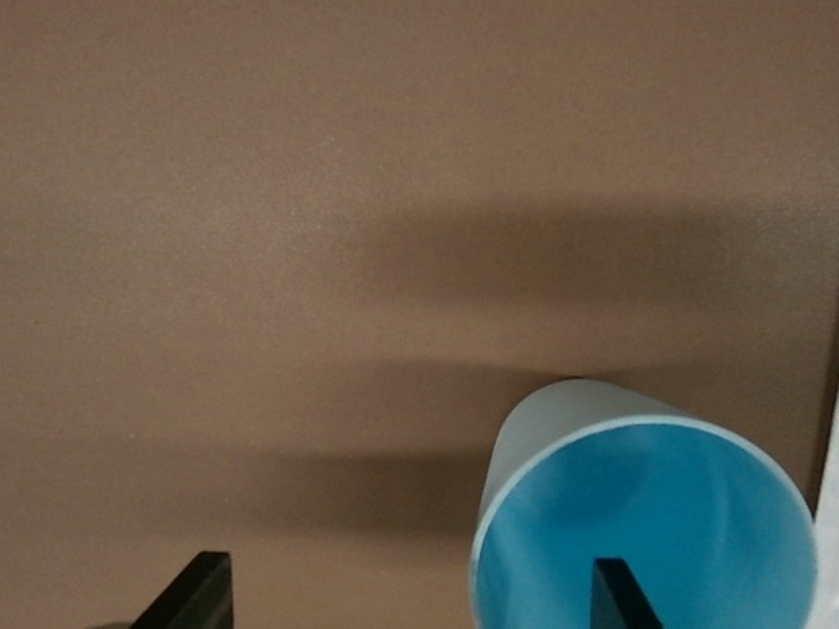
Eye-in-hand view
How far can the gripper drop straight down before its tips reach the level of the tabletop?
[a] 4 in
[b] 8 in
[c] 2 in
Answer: [c]
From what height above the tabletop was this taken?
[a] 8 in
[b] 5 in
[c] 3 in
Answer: [a]
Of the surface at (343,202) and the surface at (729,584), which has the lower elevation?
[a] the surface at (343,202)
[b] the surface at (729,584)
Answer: [a]
